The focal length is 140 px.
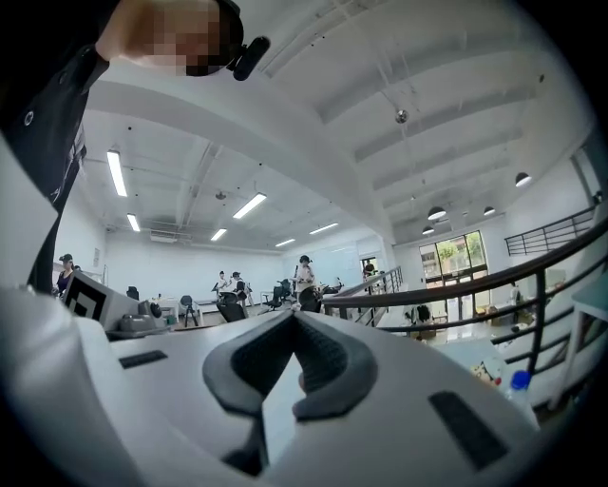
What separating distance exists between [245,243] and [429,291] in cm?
603.6

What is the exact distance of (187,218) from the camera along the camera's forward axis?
13.727ft

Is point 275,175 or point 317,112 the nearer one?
point 317,112

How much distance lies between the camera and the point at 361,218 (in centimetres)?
273.6

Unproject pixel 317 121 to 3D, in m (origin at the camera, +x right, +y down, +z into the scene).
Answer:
(0.293, -1.926, 1.870)

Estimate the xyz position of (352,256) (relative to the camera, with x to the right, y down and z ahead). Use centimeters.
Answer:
(208.6, 51.7, 539.1)

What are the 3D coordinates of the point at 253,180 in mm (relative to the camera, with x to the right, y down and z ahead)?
(-1167, -1592, 3391)

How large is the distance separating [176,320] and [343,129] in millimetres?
7058

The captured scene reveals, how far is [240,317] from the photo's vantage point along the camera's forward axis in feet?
5.79

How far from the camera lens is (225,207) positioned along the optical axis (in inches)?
171.47

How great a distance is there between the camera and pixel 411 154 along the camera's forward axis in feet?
9.35

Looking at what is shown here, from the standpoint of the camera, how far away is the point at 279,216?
221.39 inches

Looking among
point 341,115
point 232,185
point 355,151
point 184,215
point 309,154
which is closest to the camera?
point 309,154

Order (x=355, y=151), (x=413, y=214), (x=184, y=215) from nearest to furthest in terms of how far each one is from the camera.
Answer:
1. (x=355, y=151)
2. (x=184, y=215)
3. (x=413, y=214)

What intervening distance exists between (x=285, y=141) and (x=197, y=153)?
214.4 centimetres

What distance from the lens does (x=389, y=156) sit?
3.00 meters

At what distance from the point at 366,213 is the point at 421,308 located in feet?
21.18

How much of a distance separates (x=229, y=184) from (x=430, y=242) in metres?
7.82

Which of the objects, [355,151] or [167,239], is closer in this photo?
[355,151]

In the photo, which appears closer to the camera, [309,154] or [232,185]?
[309,154]

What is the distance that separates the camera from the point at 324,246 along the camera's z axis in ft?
19.47

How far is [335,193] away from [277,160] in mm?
906

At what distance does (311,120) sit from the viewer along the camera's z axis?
5.515 ft
